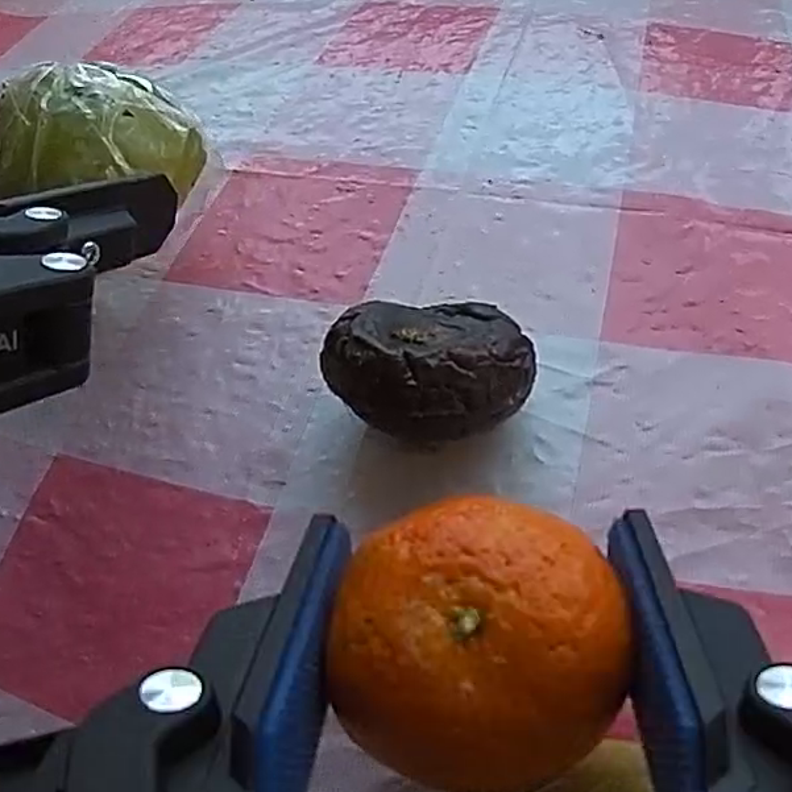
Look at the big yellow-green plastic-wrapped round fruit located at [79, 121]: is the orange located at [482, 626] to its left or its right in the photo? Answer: right
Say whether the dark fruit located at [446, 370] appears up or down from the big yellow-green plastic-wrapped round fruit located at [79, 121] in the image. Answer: down
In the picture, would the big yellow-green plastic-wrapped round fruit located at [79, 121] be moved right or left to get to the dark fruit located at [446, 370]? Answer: right
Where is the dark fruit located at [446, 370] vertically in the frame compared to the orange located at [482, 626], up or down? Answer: up
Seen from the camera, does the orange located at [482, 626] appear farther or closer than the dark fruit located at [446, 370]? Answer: closer
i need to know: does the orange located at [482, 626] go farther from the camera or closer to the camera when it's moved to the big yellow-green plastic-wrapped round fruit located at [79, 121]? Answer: farther
